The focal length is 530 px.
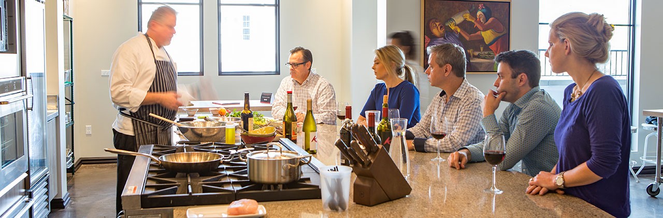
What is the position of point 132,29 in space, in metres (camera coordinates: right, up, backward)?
(-2.66, 1.06, -7.12)

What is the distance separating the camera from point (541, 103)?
2.12m

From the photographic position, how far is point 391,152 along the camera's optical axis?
188cm

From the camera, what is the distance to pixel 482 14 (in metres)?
5.68

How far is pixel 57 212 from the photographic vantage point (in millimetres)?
4535

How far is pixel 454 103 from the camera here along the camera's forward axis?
109 inches

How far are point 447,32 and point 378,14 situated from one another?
105 cm

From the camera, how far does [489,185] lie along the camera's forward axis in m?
1.84

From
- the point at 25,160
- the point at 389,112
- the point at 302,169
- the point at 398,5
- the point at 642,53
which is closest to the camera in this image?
the point at 302,169

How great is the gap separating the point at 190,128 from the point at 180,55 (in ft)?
17.1

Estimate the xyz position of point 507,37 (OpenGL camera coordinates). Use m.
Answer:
(1.90, 0.77, -5.75)

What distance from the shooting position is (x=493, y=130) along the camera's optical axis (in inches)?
86.6

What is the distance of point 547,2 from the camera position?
7352 millimetres

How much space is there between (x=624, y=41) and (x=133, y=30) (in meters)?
6.51

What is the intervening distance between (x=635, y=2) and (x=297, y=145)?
19.4ft

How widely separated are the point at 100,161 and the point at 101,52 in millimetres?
1454

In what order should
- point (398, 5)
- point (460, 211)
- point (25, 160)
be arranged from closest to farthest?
point (460, 211) → point (25, 160) → point (398, 5)

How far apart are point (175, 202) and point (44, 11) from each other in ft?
10.4

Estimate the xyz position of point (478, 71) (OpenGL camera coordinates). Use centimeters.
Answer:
(158, 40, -571)

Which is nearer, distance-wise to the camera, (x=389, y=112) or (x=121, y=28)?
(x=389, y=112)

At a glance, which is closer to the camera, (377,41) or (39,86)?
(39,86)

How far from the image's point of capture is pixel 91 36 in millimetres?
6992

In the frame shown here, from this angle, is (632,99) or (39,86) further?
(632,99)
